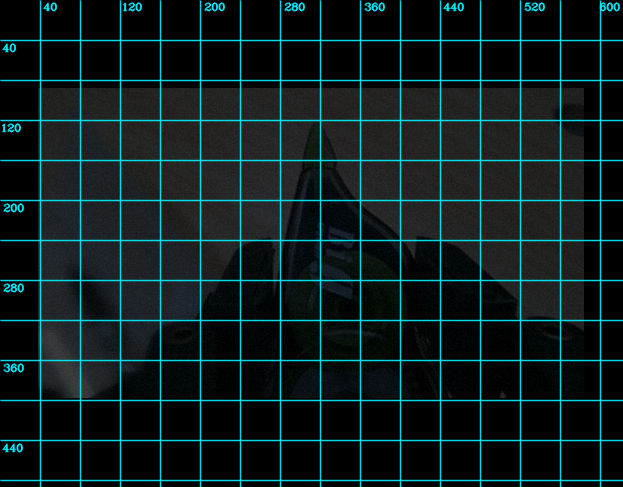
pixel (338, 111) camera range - 35.3 cm
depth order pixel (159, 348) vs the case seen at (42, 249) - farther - The case seen at (42, 249)
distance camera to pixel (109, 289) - 25.4 cm
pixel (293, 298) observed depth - 9.0 cm
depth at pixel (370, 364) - 8.6 cm
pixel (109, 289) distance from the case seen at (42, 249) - 6.7 cm
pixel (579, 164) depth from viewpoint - 31.7 cm
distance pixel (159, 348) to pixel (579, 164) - 36.9 cm
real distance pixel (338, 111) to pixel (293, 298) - 29.8 cm
